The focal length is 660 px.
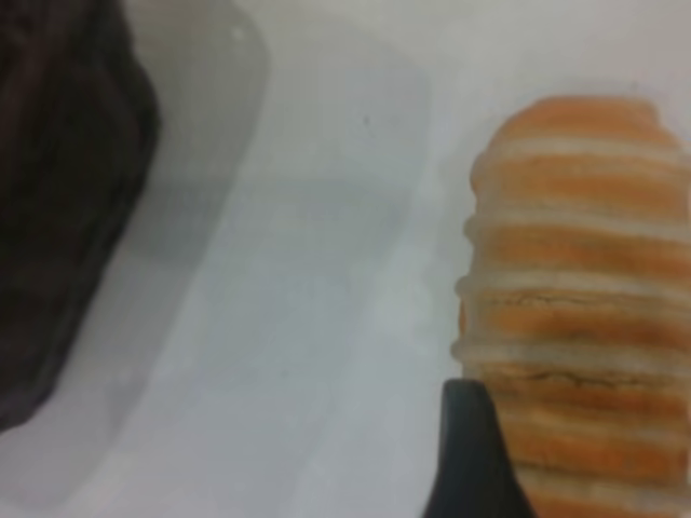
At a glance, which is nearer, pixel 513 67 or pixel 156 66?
pixel 513 67

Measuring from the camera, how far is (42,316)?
220mm

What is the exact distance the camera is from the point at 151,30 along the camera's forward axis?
0.905ft

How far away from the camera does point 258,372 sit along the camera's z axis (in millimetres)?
232

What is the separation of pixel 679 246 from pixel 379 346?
0.097m

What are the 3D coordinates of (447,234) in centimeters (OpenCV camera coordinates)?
(3.7, -1.0, 22.8)

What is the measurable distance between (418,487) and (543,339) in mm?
76

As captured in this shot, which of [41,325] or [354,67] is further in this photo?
[354,67]

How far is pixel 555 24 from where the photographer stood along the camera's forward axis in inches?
9.30

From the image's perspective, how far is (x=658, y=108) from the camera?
0.219 meters

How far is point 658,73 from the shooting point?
224mm

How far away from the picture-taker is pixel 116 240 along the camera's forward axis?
0.833 ft

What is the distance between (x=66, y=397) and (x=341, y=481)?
0.109 m

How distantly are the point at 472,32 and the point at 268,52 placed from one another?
7.9 cm

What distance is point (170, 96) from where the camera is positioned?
0.267m

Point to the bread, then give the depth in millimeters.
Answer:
[583,291], 164 millimeters

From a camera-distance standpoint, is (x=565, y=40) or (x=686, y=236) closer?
(x=686, y=236)

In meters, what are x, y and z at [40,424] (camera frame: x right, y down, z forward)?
(-0.111, 0.060, 0.247)
